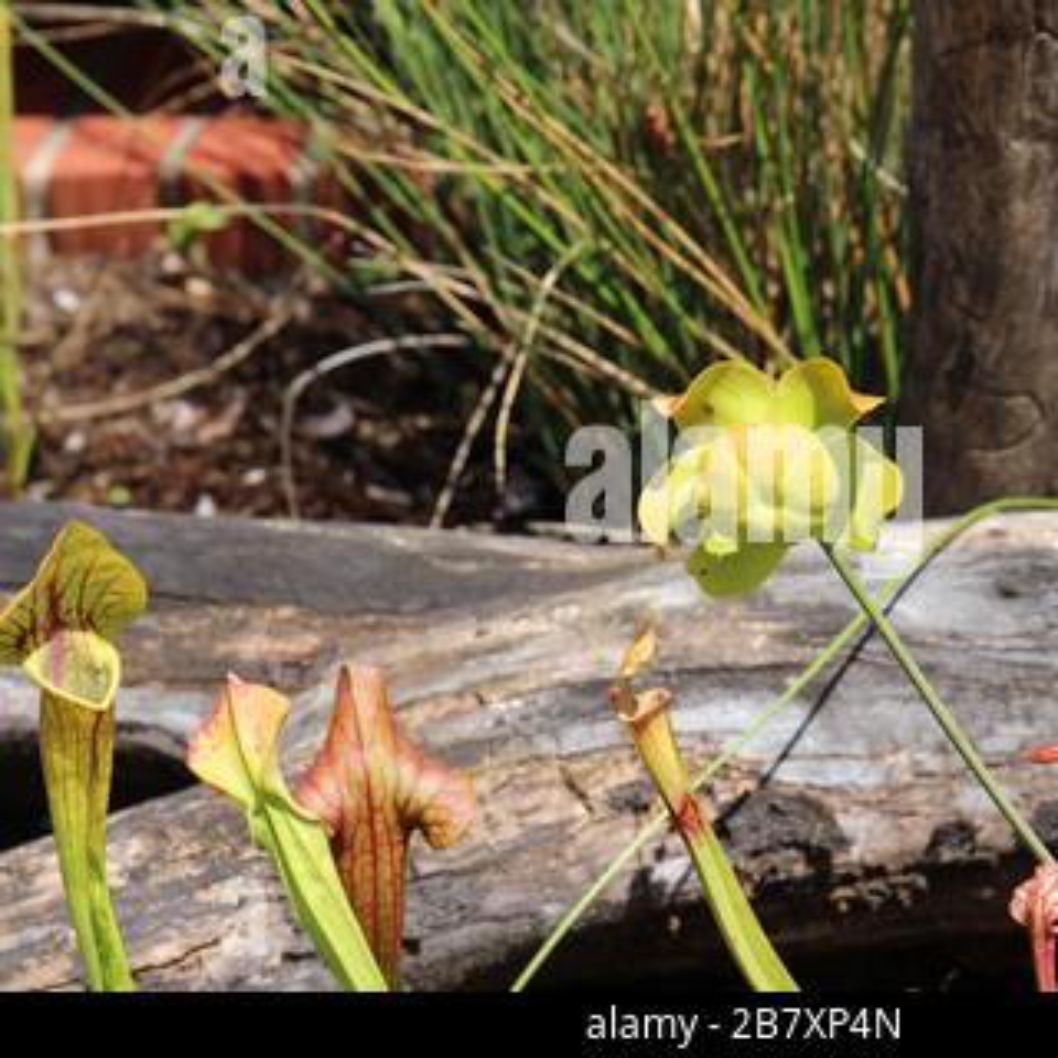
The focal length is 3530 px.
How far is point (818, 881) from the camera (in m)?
1.337
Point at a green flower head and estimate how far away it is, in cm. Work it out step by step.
Position in the image: (768, 471)
Edge pixels: (643, 527), (881, 401)
Size in pixels = sqrt((881 - 643)**2 + (527 - 401)**2) = 269 px
Actual size ~ 6.4 cm
Depth = focal length * actual size / size in pixels = 3530 * 6.4 / 269 = 84.0 cm
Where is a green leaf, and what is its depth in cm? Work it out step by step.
Position in the image: (692, 821)
Edge pixels: (626, 652), (768, 990)
Size in pixels = sqrt((768 - 626)**2 + (990 - 652)**2) = 367 px
Actual size ~ 9.3 cm
Depth = focal length * actual size / size in pixels = 3530 * 9.3 / 367 = 89.5 cm
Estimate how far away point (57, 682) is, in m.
0.859
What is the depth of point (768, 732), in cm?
134.6
